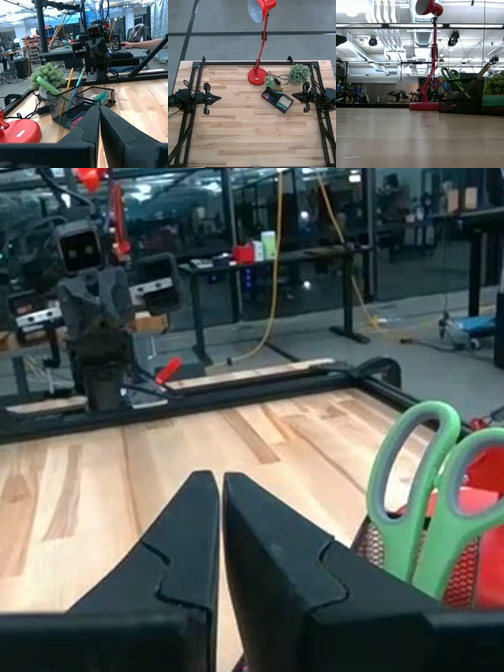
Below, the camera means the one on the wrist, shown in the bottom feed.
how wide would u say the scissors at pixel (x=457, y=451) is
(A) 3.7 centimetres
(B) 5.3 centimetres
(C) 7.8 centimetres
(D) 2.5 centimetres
C
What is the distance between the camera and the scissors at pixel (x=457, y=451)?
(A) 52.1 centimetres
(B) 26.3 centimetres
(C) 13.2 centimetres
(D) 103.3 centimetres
B
